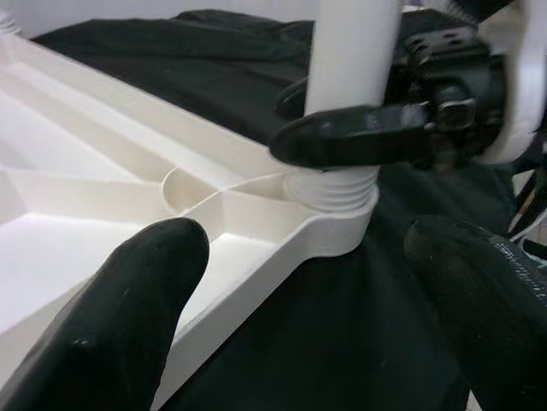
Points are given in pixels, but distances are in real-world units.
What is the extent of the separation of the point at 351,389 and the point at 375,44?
0.454 feet

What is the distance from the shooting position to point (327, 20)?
0.437 feet

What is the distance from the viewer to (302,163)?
0.158m

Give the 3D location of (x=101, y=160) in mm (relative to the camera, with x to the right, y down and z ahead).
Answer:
(-131, -32, 262)

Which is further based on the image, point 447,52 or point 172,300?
point 447,52

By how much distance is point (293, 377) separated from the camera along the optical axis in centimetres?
14.9

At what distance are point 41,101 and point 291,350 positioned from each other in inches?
11.93

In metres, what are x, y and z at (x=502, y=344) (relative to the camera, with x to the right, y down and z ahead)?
(0.040, 0.025, 0.062)

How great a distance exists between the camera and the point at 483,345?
0.219 ft

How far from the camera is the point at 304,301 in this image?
0.591 ft

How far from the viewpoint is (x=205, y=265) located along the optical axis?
3.92 inches

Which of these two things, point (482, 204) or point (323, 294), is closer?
point (323, 294)

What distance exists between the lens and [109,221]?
0.204m

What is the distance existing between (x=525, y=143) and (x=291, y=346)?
0.132 meters

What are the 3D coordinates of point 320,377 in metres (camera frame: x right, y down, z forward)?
(0.019, 0.074, 0.149)

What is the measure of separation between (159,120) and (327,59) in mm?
159

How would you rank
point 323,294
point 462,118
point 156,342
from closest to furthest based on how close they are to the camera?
point 156,342 < point 462,118 < point 323,294

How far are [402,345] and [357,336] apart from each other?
20 mm

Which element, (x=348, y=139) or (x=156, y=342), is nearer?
(x=156, y=342)

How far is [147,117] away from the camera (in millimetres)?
264

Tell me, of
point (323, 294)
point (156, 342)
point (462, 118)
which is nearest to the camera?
point (156, 342)

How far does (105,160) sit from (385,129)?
0.212 m

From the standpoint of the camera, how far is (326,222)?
0.181 meters
